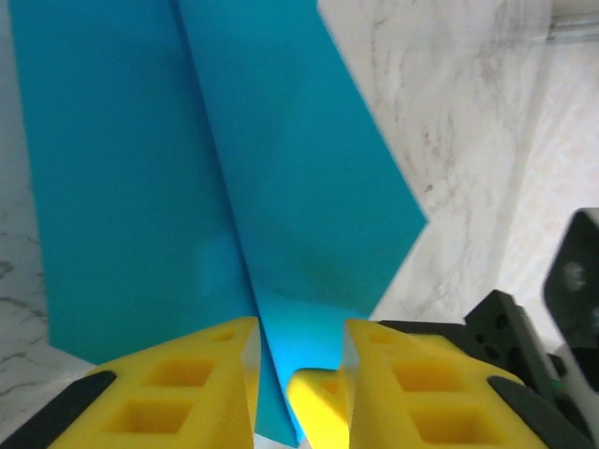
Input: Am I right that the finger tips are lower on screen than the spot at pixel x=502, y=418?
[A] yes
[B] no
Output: B
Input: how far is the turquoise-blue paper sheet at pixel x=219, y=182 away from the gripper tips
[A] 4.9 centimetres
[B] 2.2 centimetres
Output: A
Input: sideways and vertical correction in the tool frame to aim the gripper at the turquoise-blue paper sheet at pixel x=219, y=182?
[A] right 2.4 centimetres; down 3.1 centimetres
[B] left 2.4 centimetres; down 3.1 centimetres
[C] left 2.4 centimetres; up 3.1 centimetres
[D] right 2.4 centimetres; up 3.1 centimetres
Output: C
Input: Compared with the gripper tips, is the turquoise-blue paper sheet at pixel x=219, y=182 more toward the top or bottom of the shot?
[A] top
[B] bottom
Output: A
